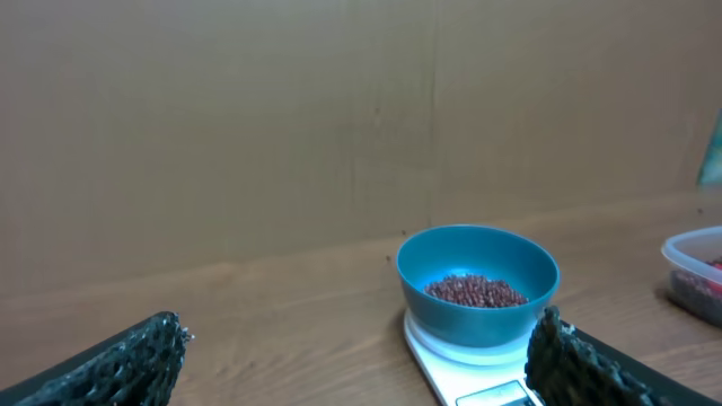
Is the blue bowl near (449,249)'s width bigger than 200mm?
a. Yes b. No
b. No
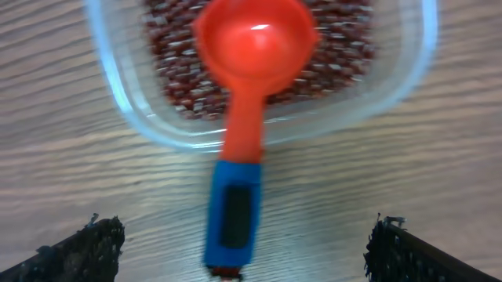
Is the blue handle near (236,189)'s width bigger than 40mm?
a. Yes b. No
b. No
